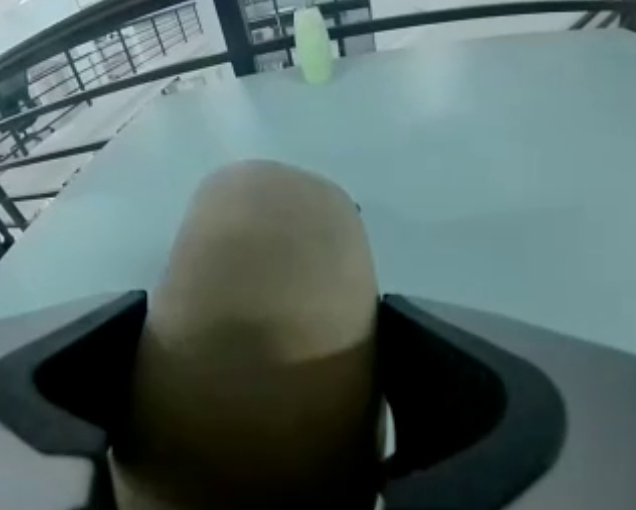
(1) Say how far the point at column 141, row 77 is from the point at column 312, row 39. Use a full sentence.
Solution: Taking depth into account, the point at column 141, row 77 and the point at column 312, row 39 are 59.2 cm apart.
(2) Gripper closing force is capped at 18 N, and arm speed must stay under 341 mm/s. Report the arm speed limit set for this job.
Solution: 341 mm/s
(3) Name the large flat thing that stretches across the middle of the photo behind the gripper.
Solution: a pale tabletop
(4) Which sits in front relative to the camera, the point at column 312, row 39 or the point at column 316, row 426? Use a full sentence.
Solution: Of the point at column 312, row 39 and the point at column 316, row 426, nearest the camera position is the point at column 316, row 426.
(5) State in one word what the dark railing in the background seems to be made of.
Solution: Metal
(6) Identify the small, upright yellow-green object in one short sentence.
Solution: It looks like a bottle or a similar rounded container.
